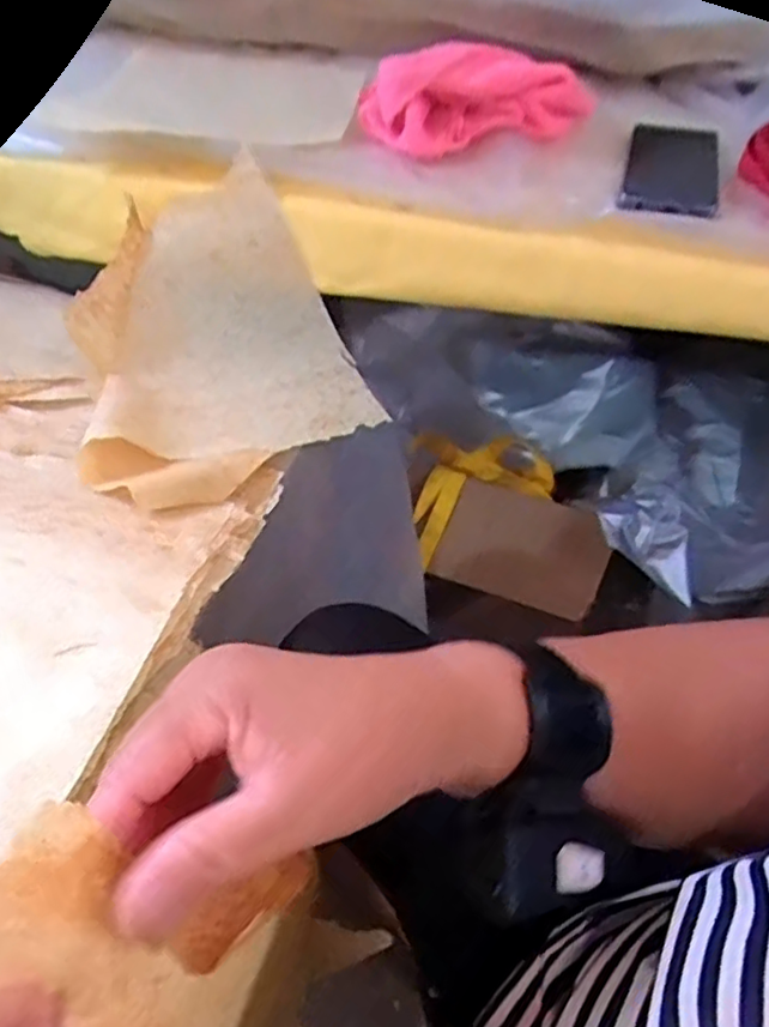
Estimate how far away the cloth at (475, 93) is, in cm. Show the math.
Edges: (356, 120), (583, 82)
Real size ≈ 19.8 cm
Size in pixels = sqrt((583 - 356)^2 + (120 - 82)^2) = 230 px
Focal length ≈ 740 px
Distance = focal length * real size / size in pixels = 740 * 19.8 / 230 = 63.7 cm
